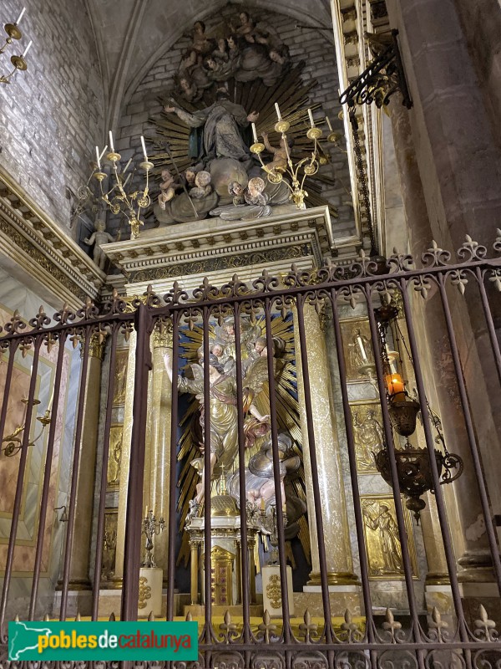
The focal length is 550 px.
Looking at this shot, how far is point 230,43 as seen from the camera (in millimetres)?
10727

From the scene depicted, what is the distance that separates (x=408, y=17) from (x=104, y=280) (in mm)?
6732

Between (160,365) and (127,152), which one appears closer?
(160,365)

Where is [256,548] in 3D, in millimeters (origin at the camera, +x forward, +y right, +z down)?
(6891, 79, 2688)

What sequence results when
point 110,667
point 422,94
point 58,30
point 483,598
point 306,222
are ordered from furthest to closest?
point 58,30
point 306,222
point 422,94
point 483,598
point 110,667

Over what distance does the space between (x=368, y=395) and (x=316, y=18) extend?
7.47m

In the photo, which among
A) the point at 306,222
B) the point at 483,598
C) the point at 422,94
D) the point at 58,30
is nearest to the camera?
the point at 483,598

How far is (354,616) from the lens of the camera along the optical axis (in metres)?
5.61

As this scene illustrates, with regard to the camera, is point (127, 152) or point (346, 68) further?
point (127, 152)

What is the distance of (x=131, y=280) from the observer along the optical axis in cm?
832

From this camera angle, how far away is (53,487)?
7766mm

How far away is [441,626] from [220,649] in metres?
0.88

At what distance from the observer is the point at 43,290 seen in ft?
25.8

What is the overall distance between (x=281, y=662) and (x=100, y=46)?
11.8m

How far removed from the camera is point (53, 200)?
8570 millimetres

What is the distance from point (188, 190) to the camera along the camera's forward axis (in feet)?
30.8

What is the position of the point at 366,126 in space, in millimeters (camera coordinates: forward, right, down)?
(6238, 1314, -2357)

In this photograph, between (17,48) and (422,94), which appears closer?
(422,94)

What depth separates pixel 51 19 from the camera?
9336 mm

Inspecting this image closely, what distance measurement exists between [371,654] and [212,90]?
10.6 meters

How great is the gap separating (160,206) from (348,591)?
628 cm

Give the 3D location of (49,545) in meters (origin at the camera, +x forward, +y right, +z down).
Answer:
(7.60, -2.78, 2.92)

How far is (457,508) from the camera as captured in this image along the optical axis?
11.2 ft
